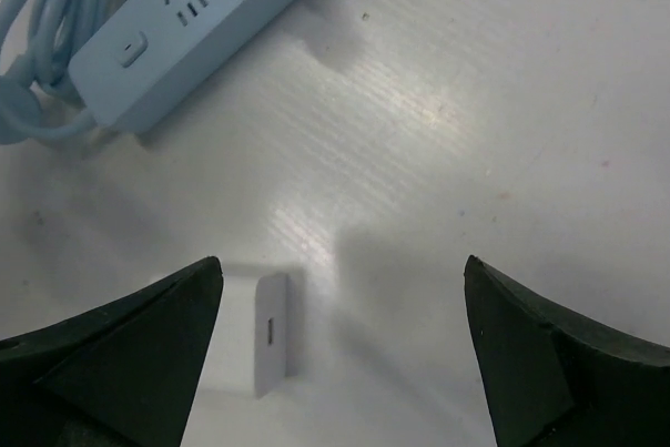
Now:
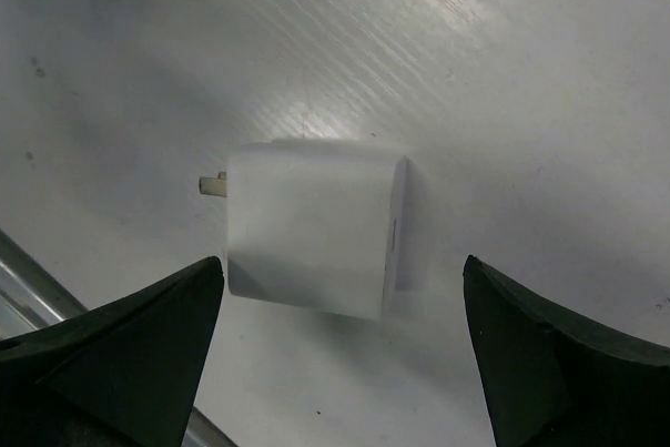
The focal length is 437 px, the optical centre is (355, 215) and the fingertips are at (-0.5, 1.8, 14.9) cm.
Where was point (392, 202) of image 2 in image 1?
[259, 307]
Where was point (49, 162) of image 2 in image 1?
[41, 287]
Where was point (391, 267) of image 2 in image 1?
[268, 358]
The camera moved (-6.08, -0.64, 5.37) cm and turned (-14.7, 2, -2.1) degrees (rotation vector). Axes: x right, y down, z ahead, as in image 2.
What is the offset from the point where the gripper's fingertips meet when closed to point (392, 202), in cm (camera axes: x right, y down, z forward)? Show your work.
Match in image 1: (259, 307)
Lens distortion: small
Without the rotation = (259, 307) rotated by (14.7, -2, 2.1) degrees = (244, 190)
Disparity in x = 244 − 392 = -148 px
Pixels from centre = 244 − 355 = -111 px
Depth = (focal length × move right − pixels from centre × move ahead) ÷ disparity = (437 × (-6.08) − (-111) × 5.37) ÷ (-148) = (-2656.96 − (-596.07)) ÷ (-148) = -2060.89 ÷ (-148) = 13.9 cm
Right of the camera = (x − centre x) × depth ÷ focal length = (392 − 355) × 13.9 ÷ 437 = 1.2 cm
Down from the camera = (y − centre y) × depth ÷ focal length = (202 − 215) × 13.9 ÷ 437 = -0.4 cm
From the fingertips = (right, down, depth) − fingertips = (1.2, -0.4, 13.9) − (-0.5, 1.8, 14.9) = (1.7, -2.2, -1.0) cm
Between the fingers? no
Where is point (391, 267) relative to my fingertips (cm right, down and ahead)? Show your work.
Match in image 1: (268, 358)
Lens distortion: small
Without the rotation = (268, 358) rotated by (14.7, -2, 2.1) degrees = (253, 238)
Disparity in x = 253 − 391 = -138 px
Pixels from centre = 253 − 355 = -102 px
Depth = (focal length × move right − pixels from centre × move ahead) ÷ disparity = (437 × (-6.08) − (-102) × 5.37) ÷ (-138) = (-2656.96 − (-547.74)) ÷ (-138) = -2109.22 ÷ (-138) = 15.3 cm
Right of the camera = (x − centre x) × depth ÷ focal length = (391 − 355) × 15.3 ÷ 437 = 1.3 cm
Down from the camera = (y − centre y) × depth ÷ focal length = (267 − 215) × 15.3 ÷ 437 = 1.8 cm
From the fingertips = (right, down, depth) − fingertips = (1.3, 1.8, 15.3) − (-0.5, 1.8, 14.9) = (1.8, 0.0, 0.4) cm
Between the fingers? yes
